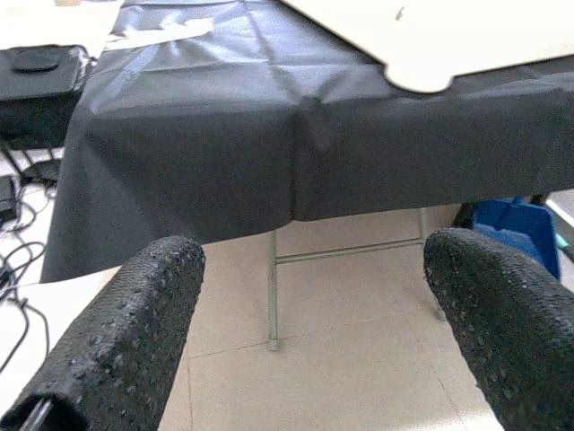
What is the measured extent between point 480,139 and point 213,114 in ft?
0.72

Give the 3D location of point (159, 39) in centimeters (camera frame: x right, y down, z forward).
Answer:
(-12.4, -16.5, 34.2)

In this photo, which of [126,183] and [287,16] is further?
[287,16]

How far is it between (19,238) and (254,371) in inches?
33.35

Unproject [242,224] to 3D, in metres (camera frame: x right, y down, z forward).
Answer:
(-0.039, 0.009, 0.299)

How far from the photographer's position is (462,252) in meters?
0.09

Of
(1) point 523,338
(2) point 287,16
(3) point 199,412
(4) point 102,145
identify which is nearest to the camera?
(1) point 523,338

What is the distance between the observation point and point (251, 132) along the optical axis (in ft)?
0.86

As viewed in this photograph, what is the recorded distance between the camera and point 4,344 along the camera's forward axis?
2.849ft

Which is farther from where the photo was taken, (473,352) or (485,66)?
(485,66)

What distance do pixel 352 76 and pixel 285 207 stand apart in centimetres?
11.9

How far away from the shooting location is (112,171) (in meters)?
0.25

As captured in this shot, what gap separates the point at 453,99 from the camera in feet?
0.92

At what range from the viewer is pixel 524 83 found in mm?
299

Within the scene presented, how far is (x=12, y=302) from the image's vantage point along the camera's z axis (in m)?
0.95

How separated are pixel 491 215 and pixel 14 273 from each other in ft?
4.74

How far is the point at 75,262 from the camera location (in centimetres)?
25.9

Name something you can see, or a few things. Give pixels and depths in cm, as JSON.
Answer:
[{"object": "black cloth", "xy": [269, 143], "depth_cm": 26.9}, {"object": "worktop", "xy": [272, 166], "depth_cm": 27.9}]
